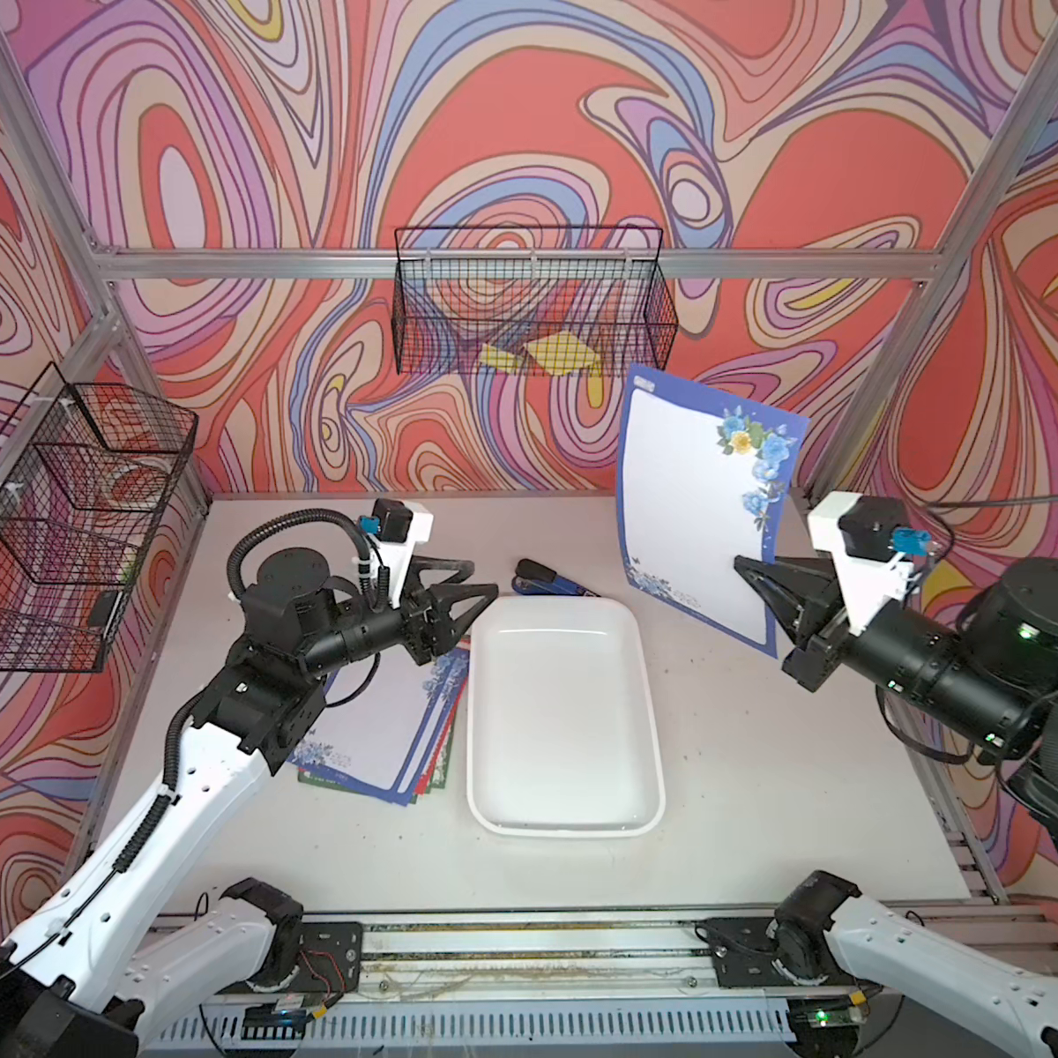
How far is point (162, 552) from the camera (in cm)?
114.7
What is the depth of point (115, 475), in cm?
87.6
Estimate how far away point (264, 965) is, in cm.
63.7
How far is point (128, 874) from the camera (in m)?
0.422
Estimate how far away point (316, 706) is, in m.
0.545
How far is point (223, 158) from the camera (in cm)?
82.6
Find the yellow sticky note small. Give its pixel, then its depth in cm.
(507, 363), 85.1 cm
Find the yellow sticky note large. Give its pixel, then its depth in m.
(561, 353), 0.925 m
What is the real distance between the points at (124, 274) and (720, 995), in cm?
120.4
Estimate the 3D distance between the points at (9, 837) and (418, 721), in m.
0.506
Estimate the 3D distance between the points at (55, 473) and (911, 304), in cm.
121.3
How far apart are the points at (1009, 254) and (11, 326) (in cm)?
124.2
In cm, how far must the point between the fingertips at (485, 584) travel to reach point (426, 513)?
11.6
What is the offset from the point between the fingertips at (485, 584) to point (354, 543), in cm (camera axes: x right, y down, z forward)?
-11.0, -3.9, -10.7
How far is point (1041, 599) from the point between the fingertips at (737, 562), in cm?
20.1
